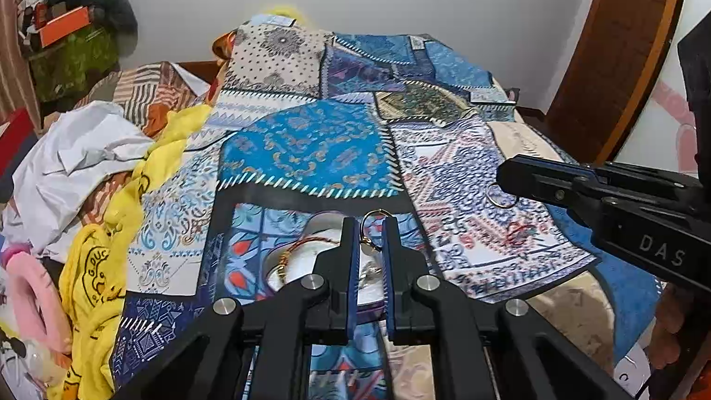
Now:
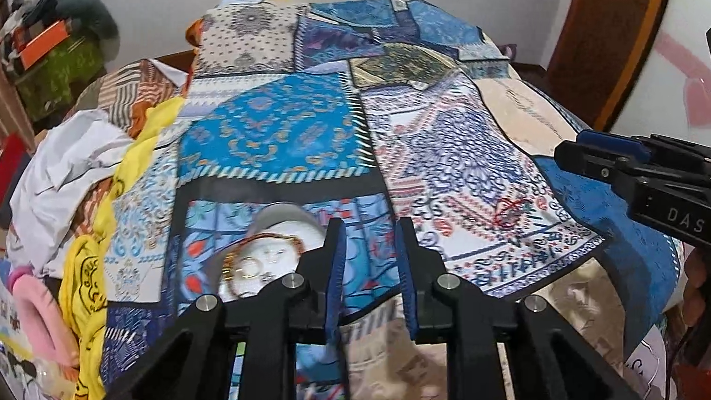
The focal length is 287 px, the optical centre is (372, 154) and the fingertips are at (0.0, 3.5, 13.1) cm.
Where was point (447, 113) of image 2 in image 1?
[466, 149]
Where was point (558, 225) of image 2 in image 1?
[557, 246]
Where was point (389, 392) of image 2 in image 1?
[428, 373]
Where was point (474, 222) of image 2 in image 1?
[491, 239]
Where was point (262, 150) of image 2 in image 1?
[303, 165]
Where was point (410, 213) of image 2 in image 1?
[439, 229]
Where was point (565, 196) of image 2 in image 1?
[563, 224]
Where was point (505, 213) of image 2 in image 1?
[515, 234]
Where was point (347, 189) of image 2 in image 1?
[380, 207]
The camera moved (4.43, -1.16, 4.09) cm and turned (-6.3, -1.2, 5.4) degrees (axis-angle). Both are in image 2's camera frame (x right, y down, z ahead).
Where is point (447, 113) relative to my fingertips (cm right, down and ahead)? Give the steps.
Same point in image 1: (466, 149)
Lens distortion: too large to triangulate
Depth by eye ≈ 32.2 cm
Right of the camera ≈ 8.7 cm
Down from the camera ≈ -4.8 cm
Offset = (right, down, depth) − fingertips = (8.7, -4.8, 32.2) − (0.0, 3.5, 13.1) = (8.7, -8.3, 19.1) cm
Would the fingertips close on that exact spot? no
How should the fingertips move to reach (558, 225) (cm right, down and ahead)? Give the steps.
Same point in image 1: (557, 246)
Lens distortion: too large to triangulate
Depth by eye ≈ 21.0 cm
Right of the camera ≈ 16.5 cm
Down from the camera ≈ 6.3 cm
Offset = (right, down, depth) − fingertips = (16.5, 6.3, 21.0) − (0.0, 3.5, 13.1) = (16.5, 2.8, 7.9) cm
Would the fingertips close on that exact spot? no
